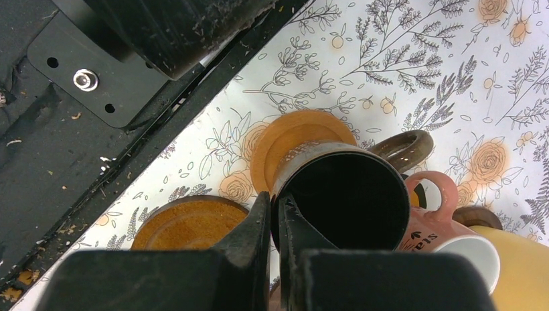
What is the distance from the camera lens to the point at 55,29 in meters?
0.17

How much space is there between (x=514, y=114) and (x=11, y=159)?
16.25 inches

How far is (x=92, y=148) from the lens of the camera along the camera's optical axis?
203 mm

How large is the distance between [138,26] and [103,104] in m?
0.14

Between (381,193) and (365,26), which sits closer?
(381,193)

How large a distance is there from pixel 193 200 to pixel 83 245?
0.302 ft

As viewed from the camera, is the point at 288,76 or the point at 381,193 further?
the point at 288,76

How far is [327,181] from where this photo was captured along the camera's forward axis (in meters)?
0.19

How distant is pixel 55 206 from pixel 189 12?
0.666 feet

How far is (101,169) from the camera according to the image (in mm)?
209

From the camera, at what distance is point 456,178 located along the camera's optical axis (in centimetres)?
27.5

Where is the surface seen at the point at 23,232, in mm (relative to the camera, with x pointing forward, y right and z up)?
(208, -182, -56)

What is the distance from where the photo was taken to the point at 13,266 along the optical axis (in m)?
0.21

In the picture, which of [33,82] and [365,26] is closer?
[33,82]

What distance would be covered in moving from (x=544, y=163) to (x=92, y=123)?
1.362 ft

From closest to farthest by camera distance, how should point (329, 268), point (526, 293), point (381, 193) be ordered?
point (329, 268)
point (381, 193)
point (526, 293)

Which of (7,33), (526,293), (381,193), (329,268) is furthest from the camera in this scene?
(526,293)

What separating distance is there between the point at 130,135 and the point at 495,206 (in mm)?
349

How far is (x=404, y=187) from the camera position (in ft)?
0.45

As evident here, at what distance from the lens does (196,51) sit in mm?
87

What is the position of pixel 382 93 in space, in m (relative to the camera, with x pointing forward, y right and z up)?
(0.237, 0.089, 0.051)

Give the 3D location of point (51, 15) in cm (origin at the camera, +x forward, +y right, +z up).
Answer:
(17.6, -13.5, 8.5)

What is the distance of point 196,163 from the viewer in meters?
0.22
